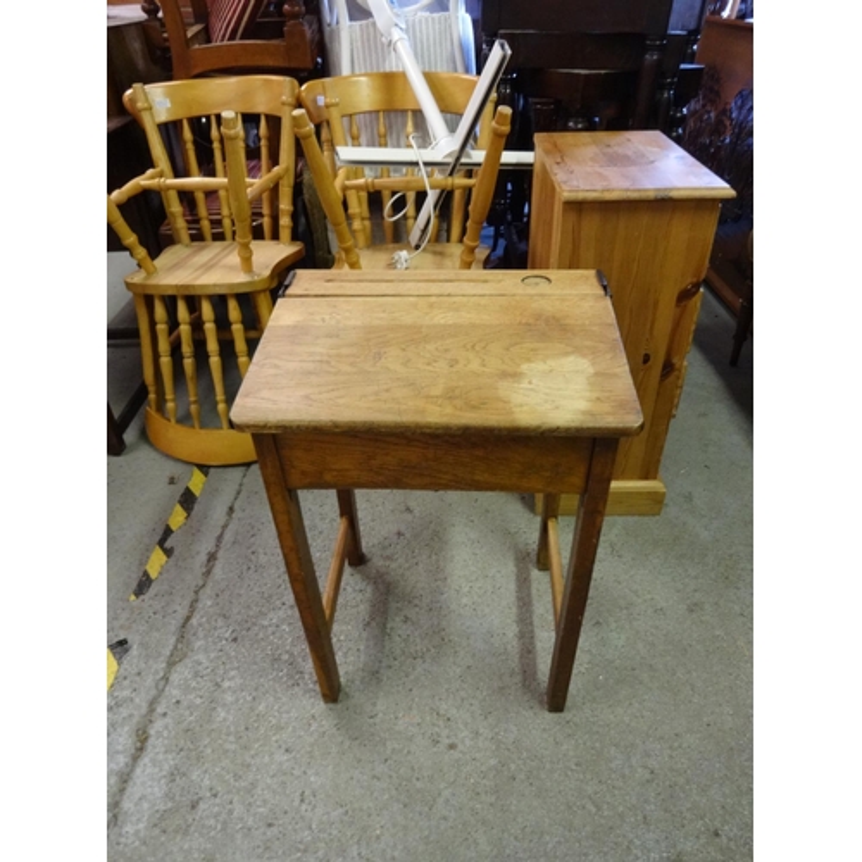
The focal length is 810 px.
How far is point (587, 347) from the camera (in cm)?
126.9
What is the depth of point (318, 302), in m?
1.377
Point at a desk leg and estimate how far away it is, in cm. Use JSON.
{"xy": [581, 569], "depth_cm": 132.4}
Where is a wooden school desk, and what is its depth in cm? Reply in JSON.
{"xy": [438, 414], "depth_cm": 116.9}
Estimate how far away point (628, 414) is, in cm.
116.0
